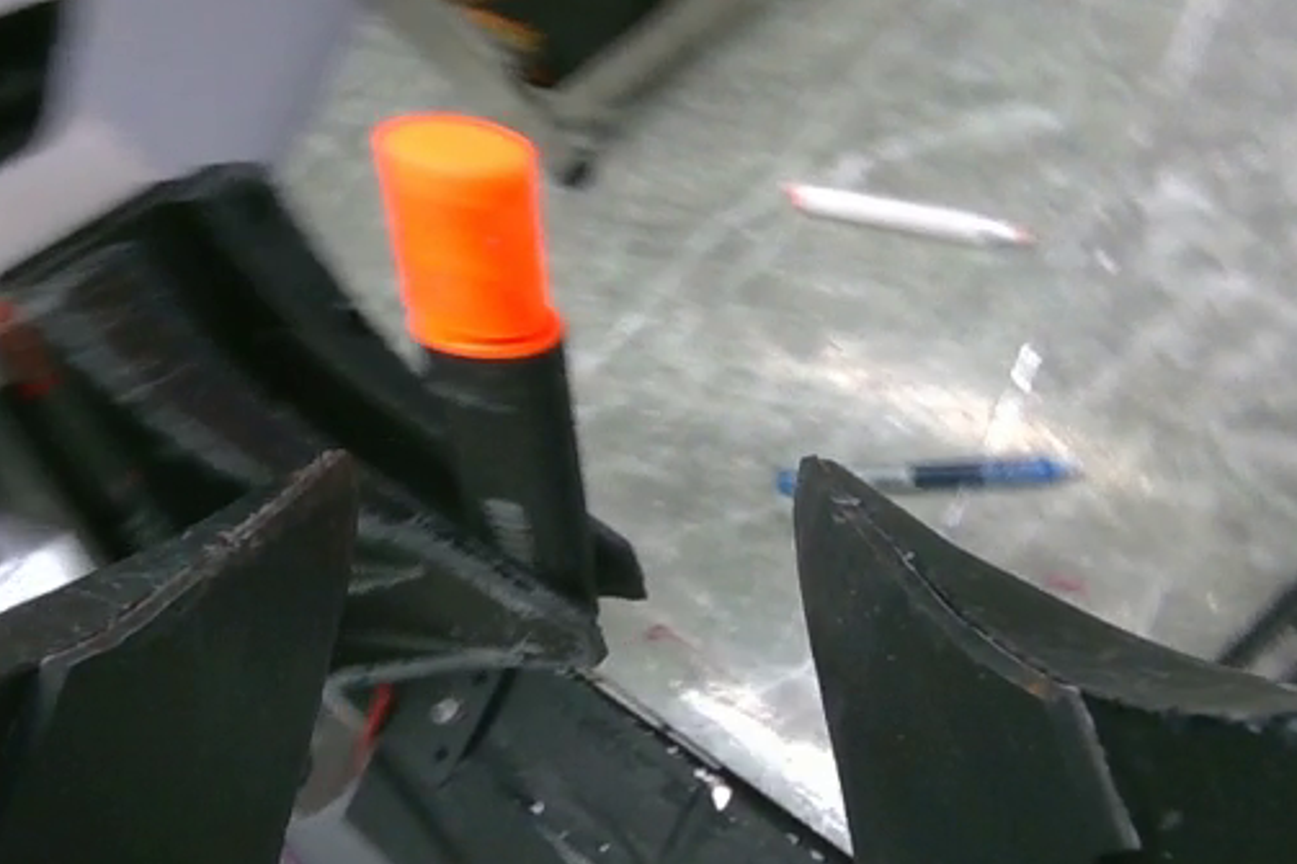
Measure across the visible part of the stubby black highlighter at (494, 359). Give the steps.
Actual size ≈ 2.3 cm
Endpoints: (427, 373), (564, 346)
Apparent size = sqrt((564 - 427)^2 + (373 - 346)^2) = 140 px
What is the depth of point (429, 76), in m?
0.650
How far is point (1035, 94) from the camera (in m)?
0.444
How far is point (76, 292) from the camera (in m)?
0.178
